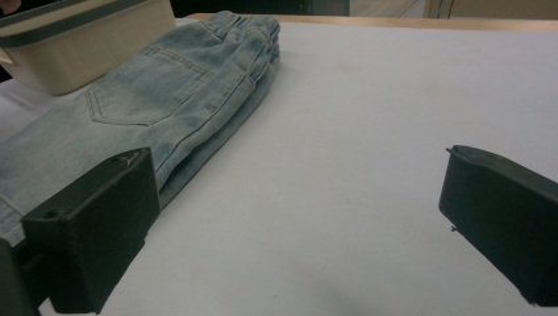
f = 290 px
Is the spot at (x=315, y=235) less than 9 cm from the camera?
no
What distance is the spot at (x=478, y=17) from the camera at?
125.1 cm
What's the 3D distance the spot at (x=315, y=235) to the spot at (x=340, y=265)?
2.4 cm
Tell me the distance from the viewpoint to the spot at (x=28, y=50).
36.6 cm
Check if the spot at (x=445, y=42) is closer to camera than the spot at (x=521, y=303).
no
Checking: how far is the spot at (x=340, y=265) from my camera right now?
15.8 cm
